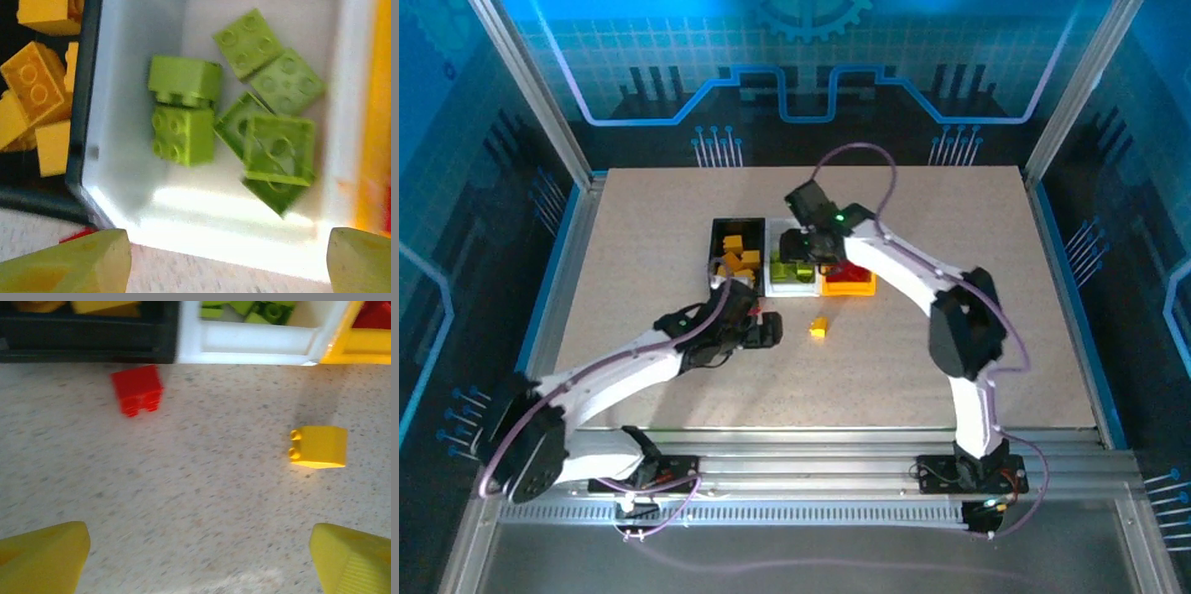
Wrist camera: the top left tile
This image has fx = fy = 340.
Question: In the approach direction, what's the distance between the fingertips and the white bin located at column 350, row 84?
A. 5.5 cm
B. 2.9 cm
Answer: A

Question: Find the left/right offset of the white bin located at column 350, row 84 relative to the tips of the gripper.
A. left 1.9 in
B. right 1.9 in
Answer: B

